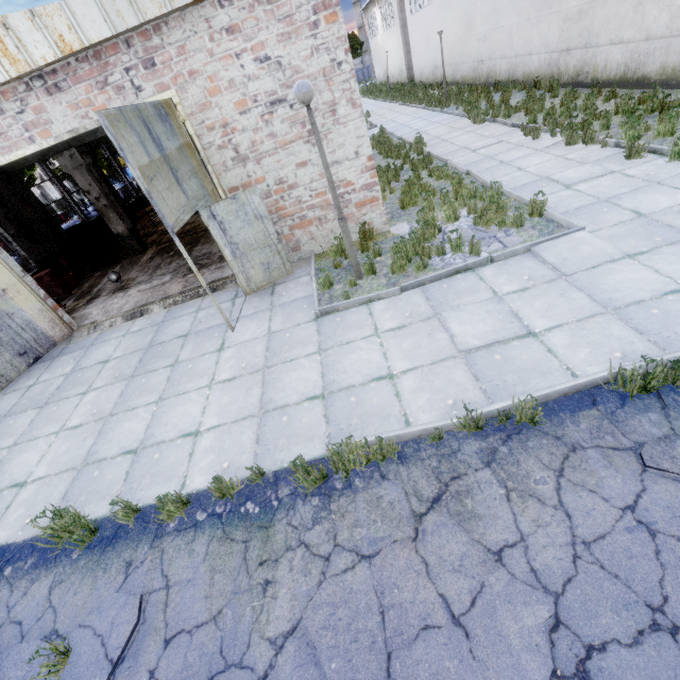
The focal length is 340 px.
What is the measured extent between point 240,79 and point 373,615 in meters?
8.53

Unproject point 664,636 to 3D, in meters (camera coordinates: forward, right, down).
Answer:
(2.27, 2.16, 1.98)

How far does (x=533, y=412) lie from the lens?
3549mm

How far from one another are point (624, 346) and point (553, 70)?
17.1 m

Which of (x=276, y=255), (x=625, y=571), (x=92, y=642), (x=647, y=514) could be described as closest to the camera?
(x=625, y=571)

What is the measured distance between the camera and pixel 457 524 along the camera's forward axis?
10.0 feet

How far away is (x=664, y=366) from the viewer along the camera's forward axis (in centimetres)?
327

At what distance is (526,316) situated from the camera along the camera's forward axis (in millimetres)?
4902

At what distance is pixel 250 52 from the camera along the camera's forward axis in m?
6.36

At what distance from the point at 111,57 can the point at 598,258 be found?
915 centimetres

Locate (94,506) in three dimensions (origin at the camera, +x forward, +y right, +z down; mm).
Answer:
(4590, -3320, 2245)

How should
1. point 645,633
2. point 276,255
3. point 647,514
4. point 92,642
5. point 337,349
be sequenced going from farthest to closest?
1. point 276,255
2. point 337,349
3. point 92,642
4. point 647,514
5. point 645,633

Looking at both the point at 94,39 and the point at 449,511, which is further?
the point at 94,39

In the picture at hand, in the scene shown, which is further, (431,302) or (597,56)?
(597,56)

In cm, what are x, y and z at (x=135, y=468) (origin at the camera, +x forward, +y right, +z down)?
(491, -295, 185)

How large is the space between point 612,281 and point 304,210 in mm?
6224

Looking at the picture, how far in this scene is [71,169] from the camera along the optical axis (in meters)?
11.8

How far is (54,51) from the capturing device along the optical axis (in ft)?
19.4

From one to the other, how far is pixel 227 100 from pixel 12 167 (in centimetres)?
1034

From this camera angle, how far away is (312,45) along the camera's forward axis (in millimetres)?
6395

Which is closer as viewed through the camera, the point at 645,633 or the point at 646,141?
the point at 645,633

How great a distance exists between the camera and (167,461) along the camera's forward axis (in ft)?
15.8

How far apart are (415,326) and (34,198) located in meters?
16.4
